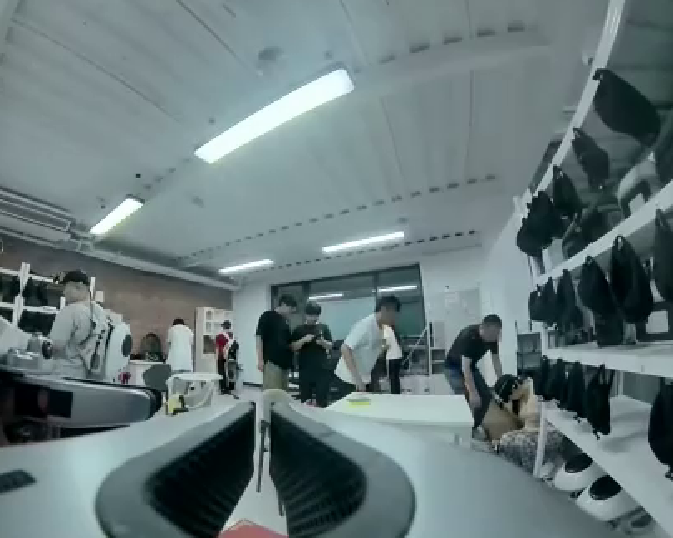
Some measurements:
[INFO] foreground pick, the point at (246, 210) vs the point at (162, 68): The point at (162, 68).
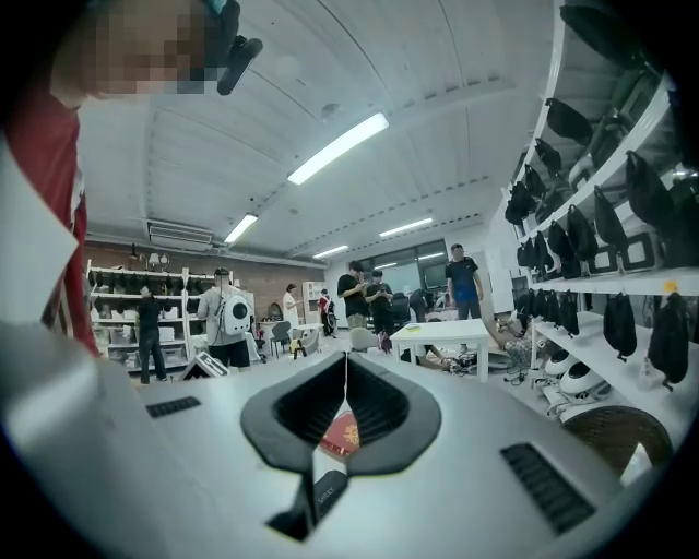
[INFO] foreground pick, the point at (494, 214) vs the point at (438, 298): The point at (494, 214).
